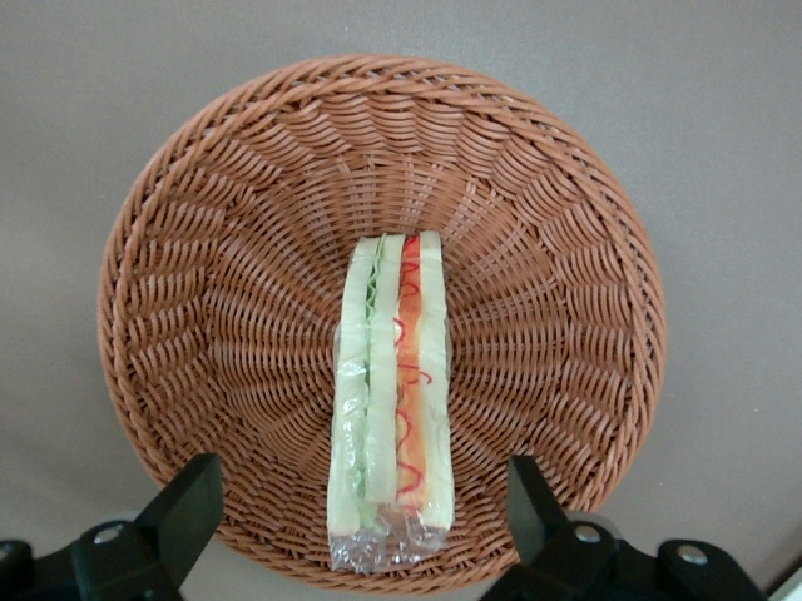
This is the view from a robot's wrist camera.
[INFO] the basket at <201, 326> left-right relation to gripper: Left.
[INFO] the basket at <201, 326> distance from lens: 30 cm.
[INFO] fingertip move to the sandwich at <390, 400>: Right: 1 cm, up: 1 cm, forward: 4 cm.
